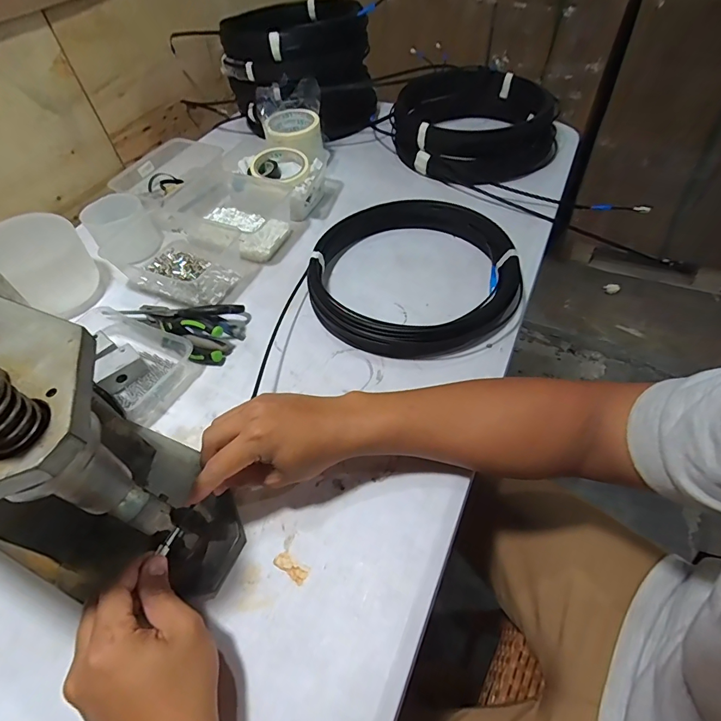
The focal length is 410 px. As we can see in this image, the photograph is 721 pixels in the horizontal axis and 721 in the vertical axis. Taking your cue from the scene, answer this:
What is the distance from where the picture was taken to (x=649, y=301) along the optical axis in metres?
1.440

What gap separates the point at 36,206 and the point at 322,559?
33.06 inches

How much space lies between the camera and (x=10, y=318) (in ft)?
0.875

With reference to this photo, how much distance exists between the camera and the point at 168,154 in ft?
2.374

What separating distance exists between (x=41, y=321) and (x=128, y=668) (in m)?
0.223

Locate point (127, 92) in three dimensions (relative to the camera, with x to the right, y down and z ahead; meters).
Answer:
(-0.480, -0.552, 0.845)

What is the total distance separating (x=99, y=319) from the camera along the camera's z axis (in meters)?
0.559

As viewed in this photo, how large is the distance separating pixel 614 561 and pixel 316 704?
35.2 centimetres

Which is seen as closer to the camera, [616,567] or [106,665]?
[106,665]

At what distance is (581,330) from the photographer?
1402mm

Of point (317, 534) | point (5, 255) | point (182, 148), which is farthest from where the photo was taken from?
point (182, 148)

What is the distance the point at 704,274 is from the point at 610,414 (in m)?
1.508

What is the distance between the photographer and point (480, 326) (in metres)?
0.486

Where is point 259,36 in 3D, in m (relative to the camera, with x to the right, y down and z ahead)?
(-0.173, -0.554, 0.702)

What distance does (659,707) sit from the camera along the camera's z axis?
0.303 meters

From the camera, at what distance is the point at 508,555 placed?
49.8 centimetres

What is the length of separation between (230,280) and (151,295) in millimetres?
116

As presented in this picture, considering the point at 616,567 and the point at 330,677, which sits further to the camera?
the point at 616,567

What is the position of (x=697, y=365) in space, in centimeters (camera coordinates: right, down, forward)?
(104.3, 1.6, 126.9)

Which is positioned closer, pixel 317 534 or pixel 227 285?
pixel 317 534

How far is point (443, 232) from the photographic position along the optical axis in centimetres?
63.5

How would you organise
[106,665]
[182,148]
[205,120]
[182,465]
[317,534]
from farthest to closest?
[205,120], [182,148], [182,465], [317,534], [106,665]

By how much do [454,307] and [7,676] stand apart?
56.4cm
